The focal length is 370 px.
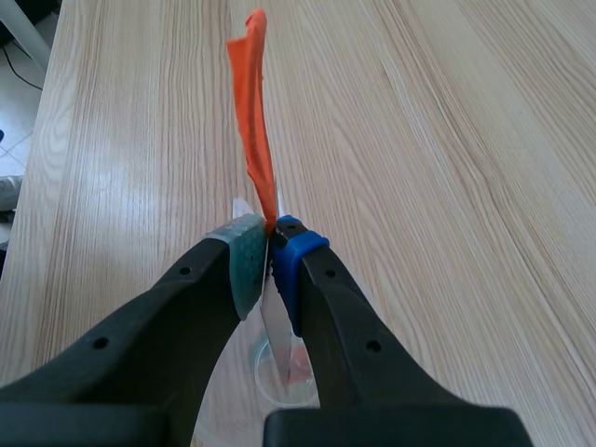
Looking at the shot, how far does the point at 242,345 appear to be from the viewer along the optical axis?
0.789 ft

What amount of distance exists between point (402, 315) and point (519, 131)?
0.648 ft

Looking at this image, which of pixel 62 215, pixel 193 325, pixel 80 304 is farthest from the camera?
pixel 62 215

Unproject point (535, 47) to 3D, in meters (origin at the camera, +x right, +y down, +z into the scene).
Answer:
(0.233, -0.175, 0.362)

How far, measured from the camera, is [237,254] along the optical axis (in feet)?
0.348

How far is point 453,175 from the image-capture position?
295 millimetres

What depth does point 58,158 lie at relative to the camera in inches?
12.64

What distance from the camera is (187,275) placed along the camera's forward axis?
8.6 cm

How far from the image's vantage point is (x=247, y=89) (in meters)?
0.108

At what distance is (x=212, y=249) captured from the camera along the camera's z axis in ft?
0.323

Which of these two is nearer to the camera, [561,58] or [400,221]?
[400,221]

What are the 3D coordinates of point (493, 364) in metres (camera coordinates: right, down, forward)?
(0.119, 0.090, 0.227)

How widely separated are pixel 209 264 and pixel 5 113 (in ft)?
5.722

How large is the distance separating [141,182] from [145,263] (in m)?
0.074

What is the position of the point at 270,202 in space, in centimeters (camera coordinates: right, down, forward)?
(-1.1, -0.6, 12.1)

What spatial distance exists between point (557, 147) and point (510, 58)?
4.45 inches

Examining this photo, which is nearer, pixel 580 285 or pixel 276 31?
pixel 580 285

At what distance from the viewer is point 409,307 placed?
24.7cm

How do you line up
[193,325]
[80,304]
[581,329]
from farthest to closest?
1. [80,304]
2. [581,329]
3. [193,325]

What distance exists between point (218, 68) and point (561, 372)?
379 millimetres

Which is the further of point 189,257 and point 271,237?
point 271,237

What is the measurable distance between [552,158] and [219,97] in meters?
0.299

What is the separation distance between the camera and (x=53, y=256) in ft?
0.905
